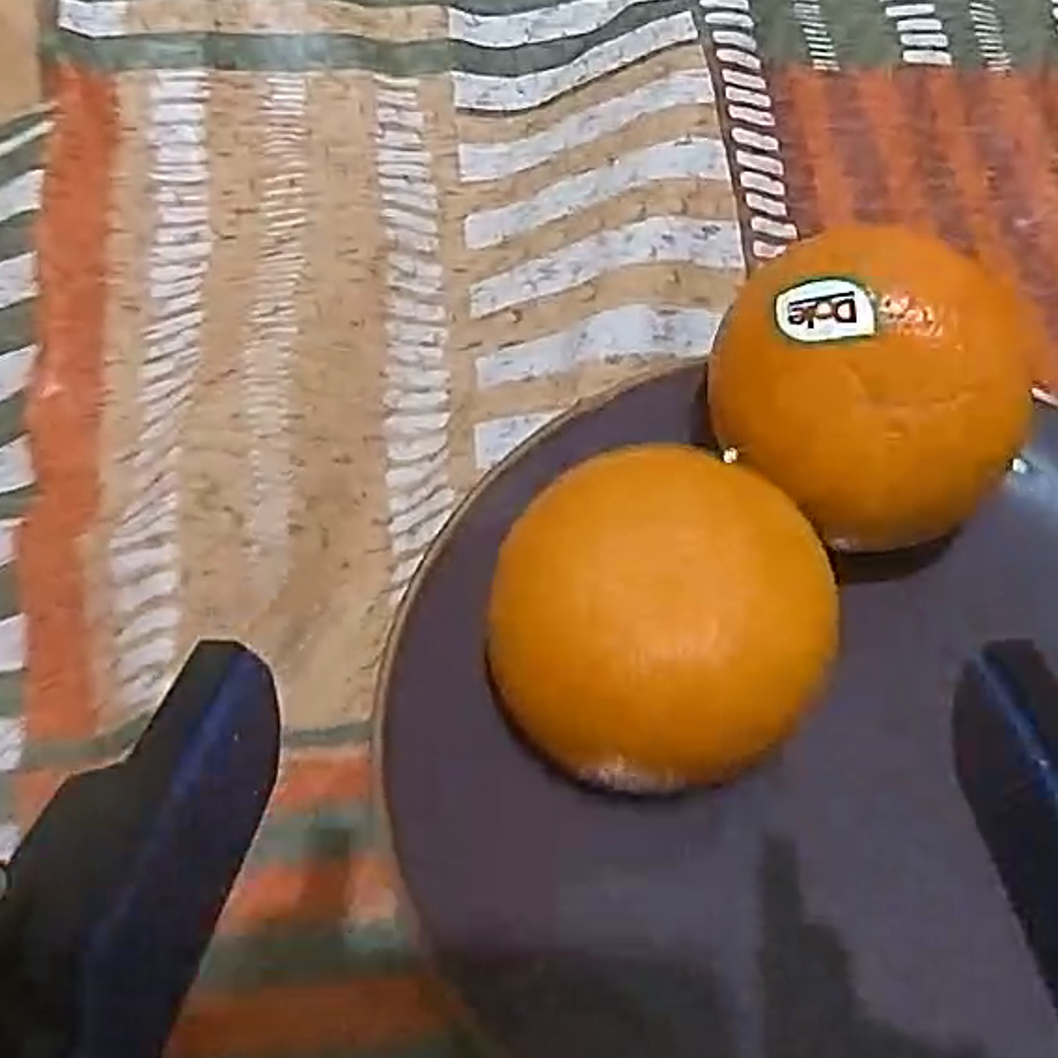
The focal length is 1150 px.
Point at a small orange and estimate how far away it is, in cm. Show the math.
Pixel: (872, 364)
Endpoints: (758, 269), (994, 484)
Apparent size = sqrt((994 - 758)**2 + (484 - 269)**2) = 319 px
Physical size ~ 6.5 cm
Distance = focal length * physical size / apparent size = 1150 * 6.5 / 319 = 23.4 cm
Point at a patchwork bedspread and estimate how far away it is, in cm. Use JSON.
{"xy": [135, 129], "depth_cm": 29.2}
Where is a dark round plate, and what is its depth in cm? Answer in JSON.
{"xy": [767, 988], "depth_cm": 18.4}
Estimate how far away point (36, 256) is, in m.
0.264
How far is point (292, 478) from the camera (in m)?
0.240
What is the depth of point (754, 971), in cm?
18.6
